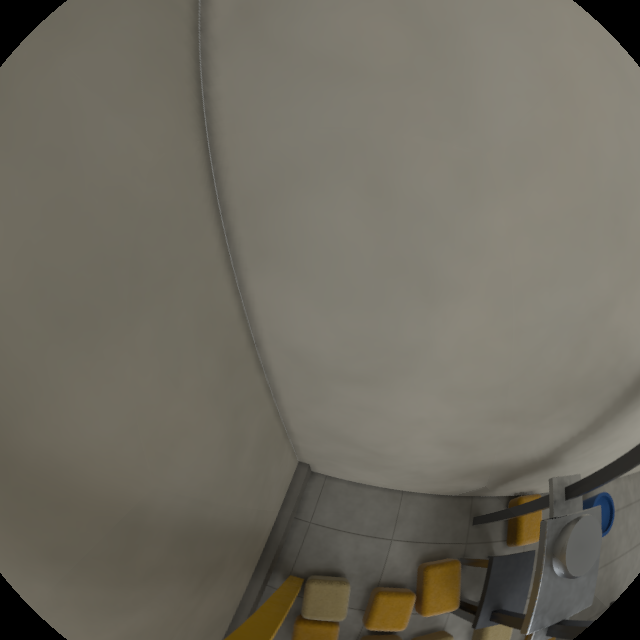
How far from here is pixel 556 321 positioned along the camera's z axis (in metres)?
0.344

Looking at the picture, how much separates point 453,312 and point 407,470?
1.083 m

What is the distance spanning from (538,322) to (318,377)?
0.590 metres

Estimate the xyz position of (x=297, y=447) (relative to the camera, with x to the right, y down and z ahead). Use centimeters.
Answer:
(-12.9, 72.9, 127.4)

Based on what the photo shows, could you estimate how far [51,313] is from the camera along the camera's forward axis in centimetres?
16.0

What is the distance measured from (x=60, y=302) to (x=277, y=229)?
0.372 meters

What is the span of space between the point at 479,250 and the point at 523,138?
20.3 centimetres

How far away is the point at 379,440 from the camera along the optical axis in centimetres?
89.7

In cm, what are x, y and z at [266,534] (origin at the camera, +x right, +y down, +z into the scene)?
(-32.0, 128.1, 105.0)

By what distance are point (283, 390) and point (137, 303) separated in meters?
0.616

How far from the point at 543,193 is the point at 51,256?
0.657 metres

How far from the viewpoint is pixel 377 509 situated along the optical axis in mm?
1374

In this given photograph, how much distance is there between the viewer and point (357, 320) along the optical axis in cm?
51.6

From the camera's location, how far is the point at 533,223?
0.265 meters

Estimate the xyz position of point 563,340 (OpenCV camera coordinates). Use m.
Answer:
(0.550, 0.046, 0.359)

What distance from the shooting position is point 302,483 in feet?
4.541

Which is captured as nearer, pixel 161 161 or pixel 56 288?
pixel 56 288

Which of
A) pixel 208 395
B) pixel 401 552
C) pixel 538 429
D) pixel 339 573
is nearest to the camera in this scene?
pixel 208 395

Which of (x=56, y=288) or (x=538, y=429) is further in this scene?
(x=538, y=429)

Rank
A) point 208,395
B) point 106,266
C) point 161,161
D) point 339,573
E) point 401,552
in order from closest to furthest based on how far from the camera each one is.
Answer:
1. point 106,266
2. point 161,161
3. point 208,395
4. point 339,573
5. point 401,552

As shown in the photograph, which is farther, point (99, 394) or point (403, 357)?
point (403, 357)

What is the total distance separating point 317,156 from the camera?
0.320 meters

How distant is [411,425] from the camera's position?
29.47 inches
